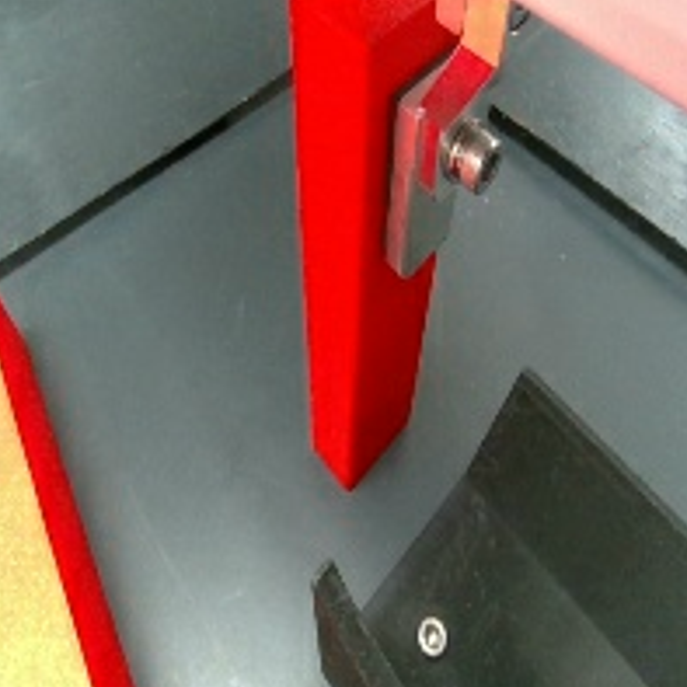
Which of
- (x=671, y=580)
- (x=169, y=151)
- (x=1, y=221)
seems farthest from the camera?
(x=169, y=151)

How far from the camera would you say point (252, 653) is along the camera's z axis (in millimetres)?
194

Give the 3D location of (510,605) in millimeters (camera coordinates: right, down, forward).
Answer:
(59, 69, 194)

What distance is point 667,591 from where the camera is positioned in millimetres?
178

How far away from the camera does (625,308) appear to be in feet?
0.855

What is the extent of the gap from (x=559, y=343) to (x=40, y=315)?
0.802ft

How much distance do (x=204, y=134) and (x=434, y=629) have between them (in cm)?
23.8

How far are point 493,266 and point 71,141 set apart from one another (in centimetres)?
22.0

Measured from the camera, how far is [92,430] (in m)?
0.232

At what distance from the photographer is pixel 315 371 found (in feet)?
0.632

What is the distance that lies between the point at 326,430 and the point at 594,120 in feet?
0.649

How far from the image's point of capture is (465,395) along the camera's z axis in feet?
0.786

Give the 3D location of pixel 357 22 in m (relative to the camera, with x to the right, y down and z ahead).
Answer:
(0.003, -0.050, 0.111)

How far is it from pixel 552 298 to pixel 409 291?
0.394 feet

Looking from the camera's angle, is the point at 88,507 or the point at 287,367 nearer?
the point at 88,507

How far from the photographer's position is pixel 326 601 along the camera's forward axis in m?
0.134

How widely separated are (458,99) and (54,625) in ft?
0.480

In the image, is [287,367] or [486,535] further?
[287,367]

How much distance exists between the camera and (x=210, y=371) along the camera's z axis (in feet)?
0.806

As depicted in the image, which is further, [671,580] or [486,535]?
[486,535]

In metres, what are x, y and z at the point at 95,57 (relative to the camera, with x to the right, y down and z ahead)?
(-0.128, -0.111, 0.279)

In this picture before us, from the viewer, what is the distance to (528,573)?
0.653ft

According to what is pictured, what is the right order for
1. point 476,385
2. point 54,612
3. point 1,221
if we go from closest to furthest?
point 54,612
point 476,385
point 1,221
